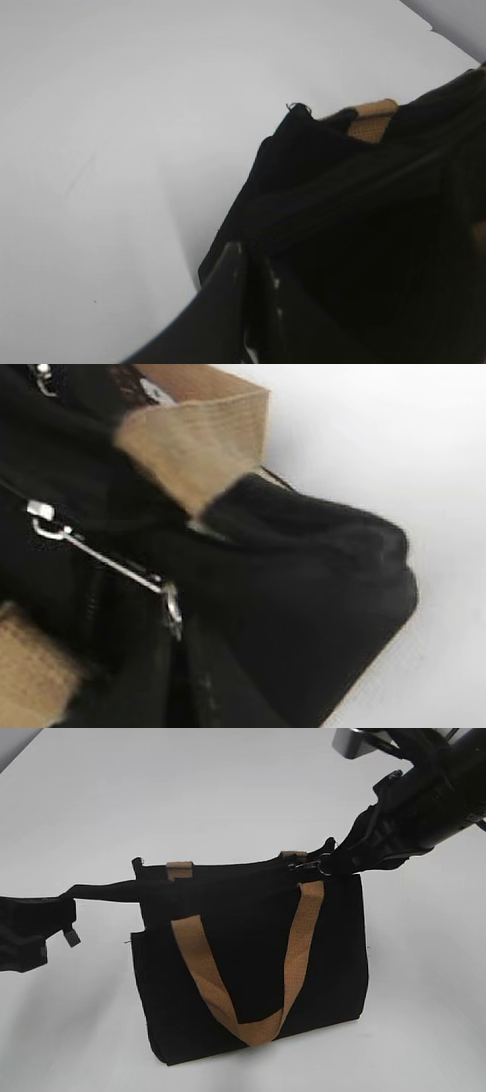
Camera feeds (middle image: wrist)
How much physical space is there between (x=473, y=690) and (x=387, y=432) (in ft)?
0.429

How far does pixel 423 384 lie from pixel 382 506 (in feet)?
0.221

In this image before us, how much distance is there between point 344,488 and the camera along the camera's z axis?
0.316m

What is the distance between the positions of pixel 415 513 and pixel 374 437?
45 mm

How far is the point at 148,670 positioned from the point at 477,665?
22.6cm

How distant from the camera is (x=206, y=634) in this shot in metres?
0.112

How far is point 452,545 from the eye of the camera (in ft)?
0.984

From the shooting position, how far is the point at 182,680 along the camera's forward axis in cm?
10.4

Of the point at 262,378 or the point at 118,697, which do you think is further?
the point at 262,378

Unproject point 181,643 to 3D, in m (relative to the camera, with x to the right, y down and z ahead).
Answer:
(-0.011, 0.017, 0.107)

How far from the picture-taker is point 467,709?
0.281 m

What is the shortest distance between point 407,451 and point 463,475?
2.9cm

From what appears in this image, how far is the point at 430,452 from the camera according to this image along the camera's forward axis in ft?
1.025

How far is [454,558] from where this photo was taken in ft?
0.978

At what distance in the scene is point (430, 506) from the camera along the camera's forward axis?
1.003ft

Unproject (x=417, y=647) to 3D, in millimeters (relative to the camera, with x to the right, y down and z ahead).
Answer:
(80, 47, 290)

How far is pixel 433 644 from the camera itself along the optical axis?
290 millimetres

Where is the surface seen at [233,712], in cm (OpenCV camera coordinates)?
(-0.1, 2.3, 8.6)
